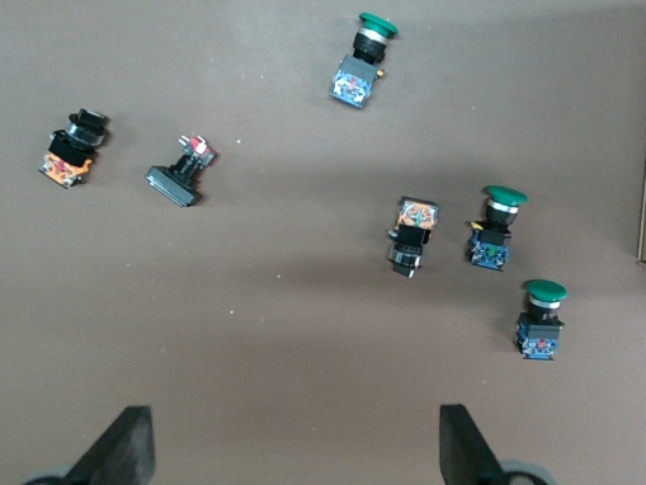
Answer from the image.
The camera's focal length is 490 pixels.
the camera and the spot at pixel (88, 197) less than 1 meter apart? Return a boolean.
True
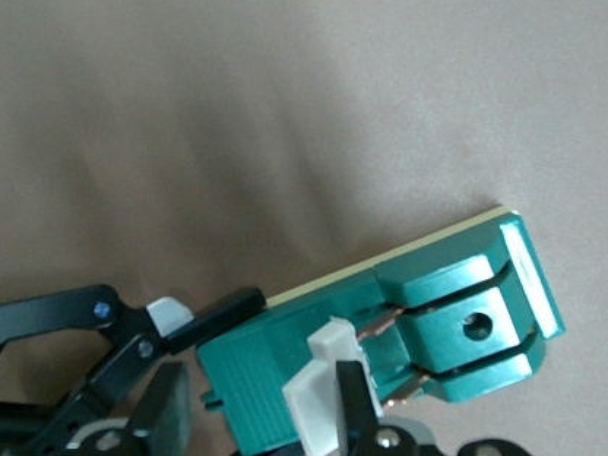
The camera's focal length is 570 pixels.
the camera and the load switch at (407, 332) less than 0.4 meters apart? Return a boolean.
True
